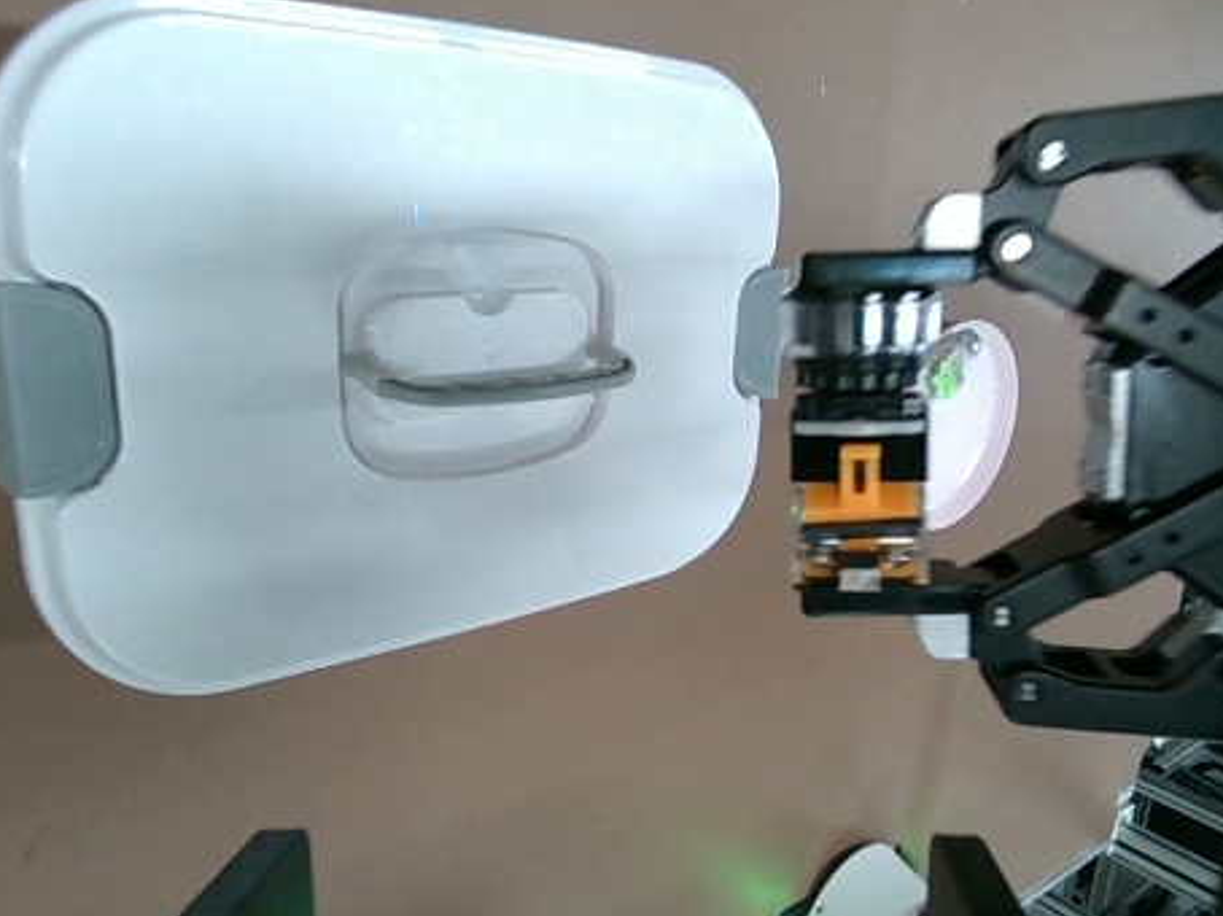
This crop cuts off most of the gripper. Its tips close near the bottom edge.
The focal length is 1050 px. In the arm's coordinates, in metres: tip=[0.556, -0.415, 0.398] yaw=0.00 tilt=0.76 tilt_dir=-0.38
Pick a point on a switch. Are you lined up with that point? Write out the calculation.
Switch: at (860, 453)
Going straight down, the gripper lands at: (147, 502)
Error right in the image ≈ 0.101 m
Error up in the image ≈ 0.041 m
Image right, in the arm's axes = (cos(yaw), sin(yaw)) = (cos(0.00), sin(0.00)) = (1.000, 0.000)
Image up, in the arm's axes = (-sin(yaw), cos(yaw)) = (0.000, 1.000)
Move = error right · image right + error up · image up = 0.101 · (1.000, 0.000) + 0.041 · (0.000, 1.000) = (0.101, 0.041) m
New position = tip + move = (0.556, -0.415) + (0.101, 0.041) = (0.657, -0.374) m
Distance to move = √(0.101² + 0.041²) = 0.109 m
Lined up (within 0.02 m)? 0.109 ≥ 0.02, so no
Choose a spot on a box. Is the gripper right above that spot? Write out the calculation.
Box: at (219, 243)
Going straight down, the gripper lands at: (147, 502)
Error right in the image ≈ 0.036 m
Error up in the image ≈ 0.080 m
Image right, in the arm's axes = (cos(yaw), sin(yaw)) = (cos(0.00), sin(0.00)) = (1.000, 0.000)
Image up, in the arm's axes = (-sin(yaw), cos(yaw)) = (0.000, 1.000)
Move = error right · image right + error up · image up = 0.036 · (1.000, 0.000) + 0.080 · (0.000, 1.000) = (0.036, 0.080) m
New position = tip + move = (0.556, -0.415) + (0.036, 0.080) = (0.592, -0.335) m
Distance to move = √(0.036² + 0.080²) = 0.088 m
Lined up (within 0.02 m)? 0.088 ≥ 0.02, so no
